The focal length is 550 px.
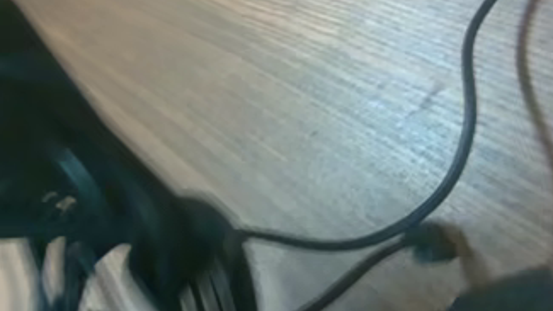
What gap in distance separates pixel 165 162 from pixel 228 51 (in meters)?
0.073

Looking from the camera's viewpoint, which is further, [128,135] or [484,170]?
[128,135]

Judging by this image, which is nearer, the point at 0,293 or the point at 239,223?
the point at 239,223

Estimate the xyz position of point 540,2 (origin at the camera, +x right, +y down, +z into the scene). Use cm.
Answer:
(9.5, -5.6, 20.5)

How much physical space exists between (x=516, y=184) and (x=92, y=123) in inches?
5.44

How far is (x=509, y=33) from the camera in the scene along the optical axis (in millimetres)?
209

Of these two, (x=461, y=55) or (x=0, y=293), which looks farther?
(x=0, y=293)

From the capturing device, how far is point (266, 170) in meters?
0.265

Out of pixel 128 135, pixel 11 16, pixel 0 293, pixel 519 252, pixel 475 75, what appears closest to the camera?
pixel 11 16

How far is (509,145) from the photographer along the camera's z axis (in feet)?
0.643

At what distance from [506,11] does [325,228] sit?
110 mm

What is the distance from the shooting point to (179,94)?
1.086 ft

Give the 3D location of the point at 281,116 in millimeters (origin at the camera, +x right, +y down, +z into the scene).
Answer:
(2, -19, 270)

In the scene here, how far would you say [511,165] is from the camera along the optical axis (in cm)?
19.4

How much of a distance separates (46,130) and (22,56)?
0.76 inches

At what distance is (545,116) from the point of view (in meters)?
0.192

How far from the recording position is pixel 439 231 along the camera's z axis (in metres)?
0.201

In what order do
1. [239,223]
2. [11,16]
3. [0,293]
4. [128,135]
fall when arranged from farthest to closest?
[0,293], [128,135], [239,223], [11,16]

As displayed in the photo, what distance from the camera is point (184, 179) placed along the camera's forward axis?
0.302 metres

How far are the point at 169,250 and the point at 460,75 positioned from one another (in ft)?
0.446

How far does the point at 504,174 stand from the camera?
19.4 cm

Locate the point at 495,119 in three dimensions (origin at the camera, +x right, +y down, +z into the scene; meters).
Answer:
(0.078, -0.013, 0.202)
